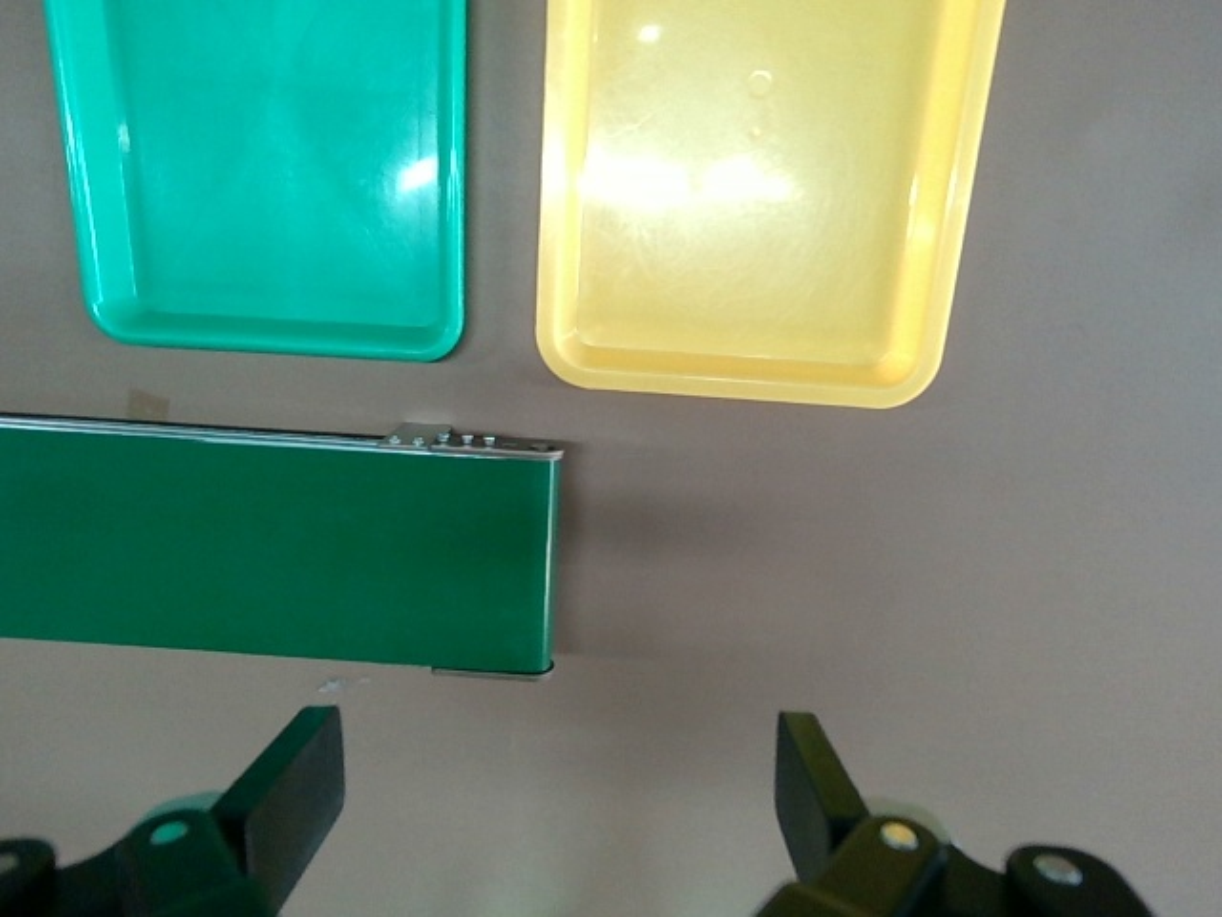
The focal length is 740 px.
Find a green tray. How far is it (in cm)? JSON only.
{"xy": [264, 148], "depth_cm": 47.9}
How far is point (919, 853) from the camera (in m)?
0.10
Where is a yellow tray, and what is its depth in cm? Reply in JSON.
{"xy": [760, 161], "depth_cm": 47.4}
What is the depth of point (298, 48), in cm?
46.3
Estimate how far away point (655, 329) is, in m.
0.51
